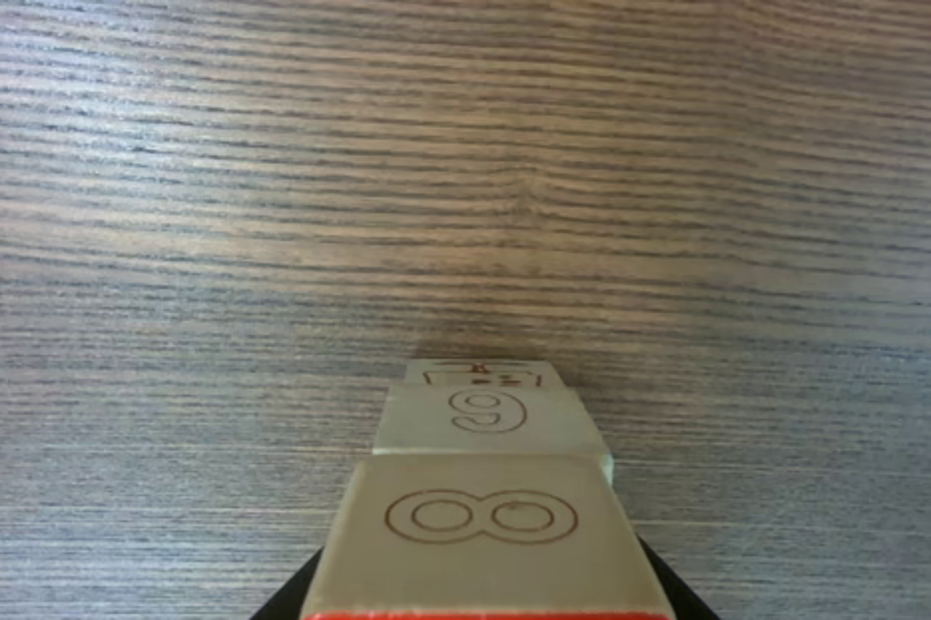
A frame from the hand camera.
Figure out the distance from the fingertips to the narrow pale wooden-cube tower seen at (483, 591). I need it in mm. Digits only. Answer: 34
